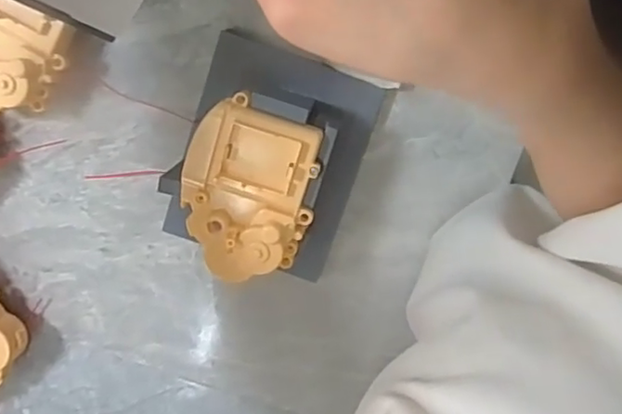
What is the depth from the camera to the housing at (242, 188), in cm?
32.5
